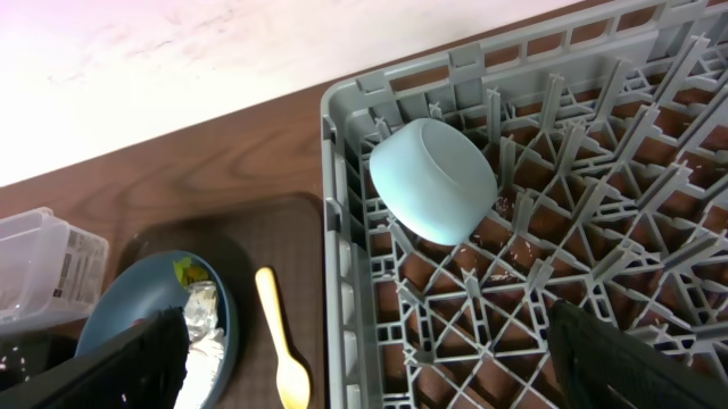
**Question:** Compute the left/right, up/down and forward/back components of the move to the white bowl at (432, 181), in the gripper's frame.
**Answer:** Move the gripper 5.7cm to the right, 3.7cm down and 20.8cm forward.

